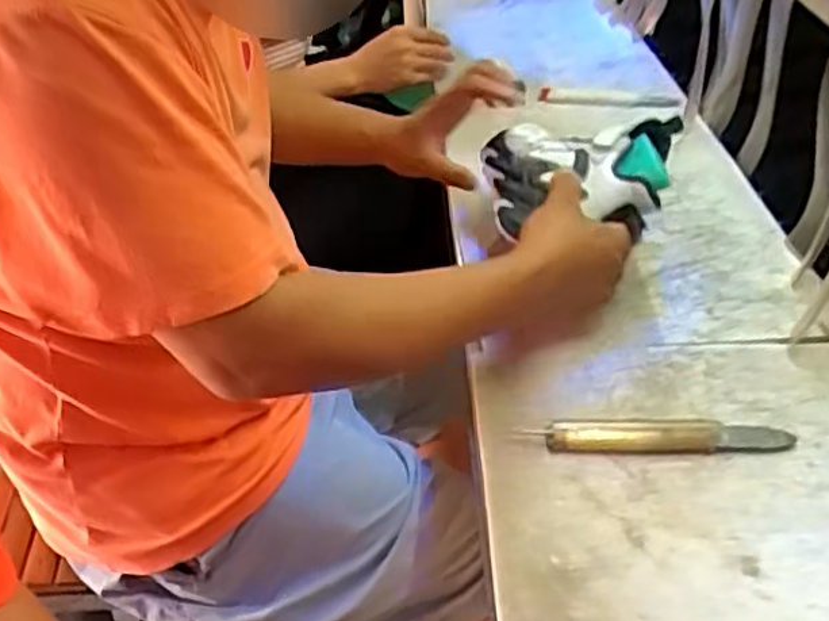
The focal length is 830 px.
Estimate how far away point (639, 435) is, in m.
0.597
